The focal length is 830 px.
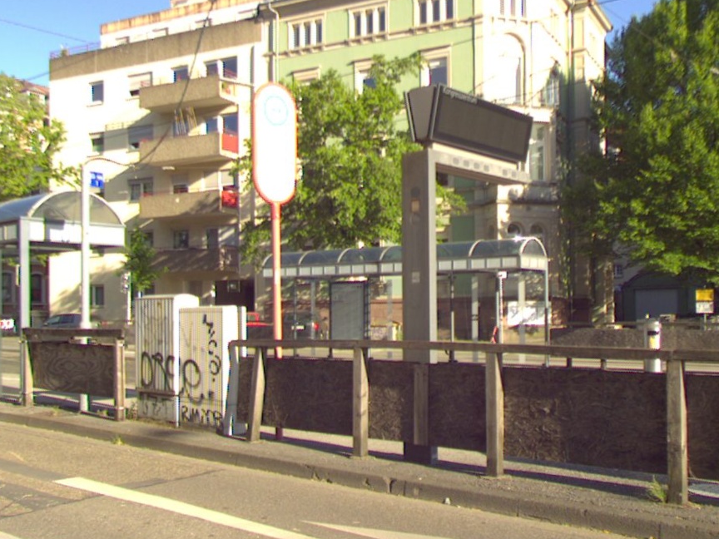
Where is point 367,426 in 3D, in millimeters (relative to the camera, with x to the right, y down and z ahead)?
(74, 1340, 7260)

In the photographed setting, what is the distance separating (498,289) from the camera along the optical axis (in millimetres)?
20219

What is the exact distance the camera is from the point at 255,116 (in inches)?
325

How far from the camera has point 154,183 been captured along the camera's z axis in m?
44.3

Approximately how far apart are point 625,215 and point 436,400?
96.7ft

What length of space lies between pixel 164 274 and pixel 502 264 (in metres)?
24.1

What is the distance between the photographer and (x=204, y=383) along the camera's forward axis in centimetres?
888

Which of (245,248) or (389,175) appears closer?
(389,175)

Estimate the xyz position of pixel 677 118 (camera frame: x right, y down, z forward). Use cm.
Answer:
(1129, -519, 2955)

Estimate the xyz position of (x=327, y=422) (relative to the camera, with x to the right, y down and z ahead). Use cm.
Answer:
(-30, 140, 773)

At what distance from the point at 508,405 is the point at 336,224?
27020 mm

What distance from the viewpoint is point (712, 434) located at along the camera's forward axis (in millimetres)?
5383

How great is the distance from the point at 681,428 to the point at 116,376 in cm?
650

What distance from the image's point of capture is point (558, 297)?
114 ft

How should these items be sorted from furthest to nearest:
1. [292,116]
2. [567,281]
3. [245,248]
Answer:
[567,281] → [245,248] → [292,116]

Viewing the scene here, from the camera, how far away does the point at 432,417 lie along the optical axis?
6.90 m

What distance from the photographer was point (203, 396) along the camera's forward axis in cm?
888

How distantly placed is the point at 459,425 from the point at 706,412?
1951 millimetres

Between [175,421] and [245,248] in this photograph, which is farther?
[245,248]

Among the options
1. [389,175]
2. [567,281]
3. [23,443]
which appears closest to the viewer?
[23,443]

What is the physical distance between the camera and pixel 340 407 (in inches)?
298

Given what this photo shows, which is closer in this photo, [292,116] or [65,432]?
[292,116]

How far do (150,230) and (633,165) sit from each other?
82.2 feet
